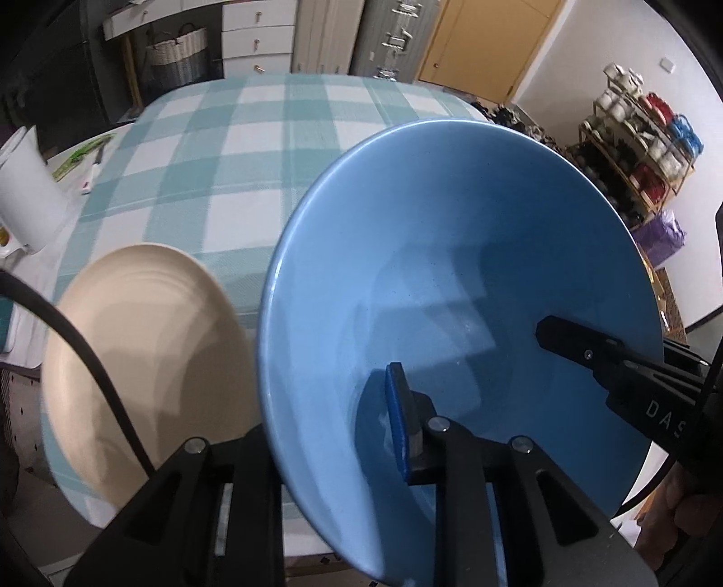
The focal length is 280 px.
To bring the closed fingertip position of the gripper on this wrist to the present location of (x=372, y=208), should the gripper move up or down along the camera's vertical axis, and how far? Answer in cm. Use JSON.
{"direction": "up", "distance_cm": 6.9}

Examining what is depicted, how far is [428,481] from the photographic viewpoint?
6.4cm

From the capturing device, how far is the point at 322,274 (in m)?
0.087

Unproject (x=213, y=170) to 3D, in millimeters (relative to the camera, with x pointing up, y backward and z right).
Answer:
(148, -263, -168)

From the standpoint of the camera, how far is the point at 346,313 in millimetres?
110

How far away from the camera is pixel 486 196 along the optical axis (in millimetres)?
123

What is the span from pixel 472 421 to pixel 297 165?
11.75 inches

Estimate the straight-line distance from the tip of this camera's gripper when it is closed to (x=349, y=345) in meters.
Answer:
0.024

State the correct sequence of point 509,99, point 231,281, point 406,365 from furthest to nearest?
point 509,99, point 231,281, point 406,365

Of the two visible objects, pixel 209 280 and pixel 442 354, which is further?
pixel 209 280

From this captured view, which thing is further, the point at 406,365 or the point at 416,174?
the point at 406,365

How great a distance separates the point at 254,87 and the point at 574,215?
0.519 metres

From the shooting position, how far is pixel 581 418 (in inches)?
4.06

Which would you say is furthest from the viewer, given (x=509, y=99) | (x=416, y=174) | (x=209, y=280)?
(x=509, y=99)

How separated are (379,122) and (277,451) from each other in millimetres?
432

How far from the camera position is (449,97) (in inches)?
18.69

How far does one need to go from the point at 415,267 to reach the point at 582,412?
12.5 centimetres

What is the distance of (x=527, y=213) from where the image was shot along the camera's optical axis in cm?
12.2

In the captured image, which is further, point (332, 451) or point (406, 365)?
point (406, 365)

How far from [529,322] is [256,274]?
0.207 meters

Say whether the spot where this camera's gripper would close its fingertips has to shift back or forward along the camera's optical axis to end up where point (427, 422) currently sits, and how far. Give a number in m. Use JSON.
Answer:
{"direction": "back", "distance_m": 0.052}

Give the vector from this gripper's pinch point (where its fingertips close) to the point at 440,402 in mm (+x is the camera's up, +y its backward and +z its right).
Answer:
(-18, -2, 43)

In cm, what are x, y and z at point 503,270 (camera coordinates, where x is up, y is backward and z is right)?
(1.7, -14.4, 8.3)

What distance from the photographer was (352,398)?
10.9cm

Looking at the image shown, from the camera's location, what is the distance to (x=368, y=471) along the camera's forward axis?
9.7 centimetres

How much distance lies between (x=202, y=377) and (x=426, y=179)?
184 mm

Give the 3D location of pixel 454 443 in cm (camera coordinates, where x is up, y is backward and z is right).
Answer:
(-4.1, -6.8, 2.7)
